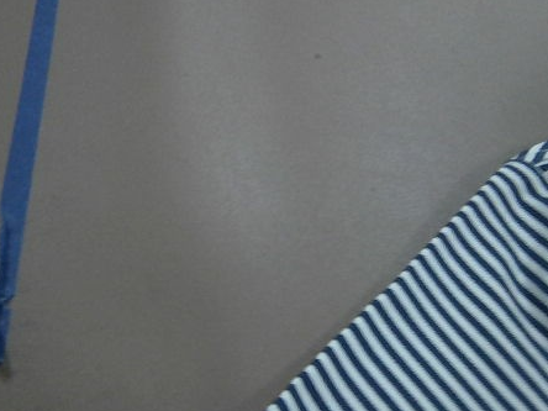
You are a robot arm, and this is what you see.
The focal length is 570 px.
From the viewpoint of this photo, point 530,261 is 0.222 m away.
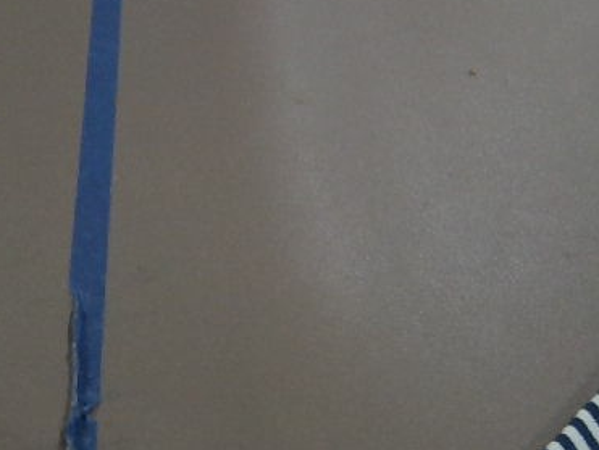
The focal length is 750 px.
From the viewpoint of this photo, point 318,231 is 0.218 m away.
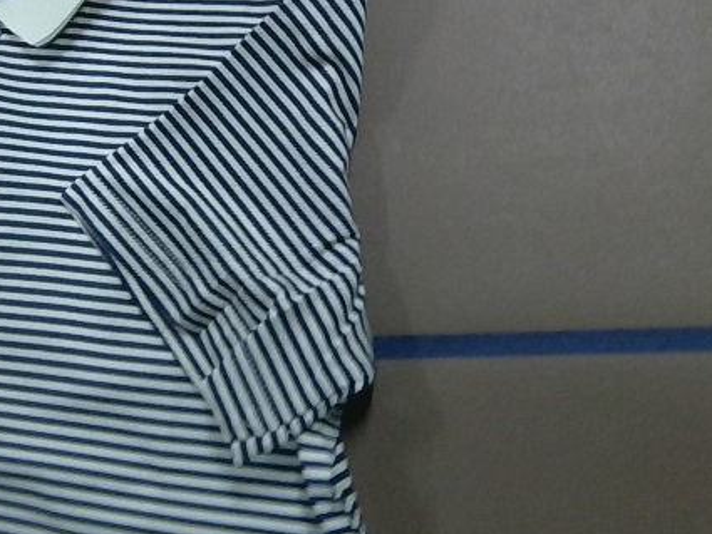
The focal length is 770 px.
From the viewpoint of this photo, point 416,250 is 0.332 m away.
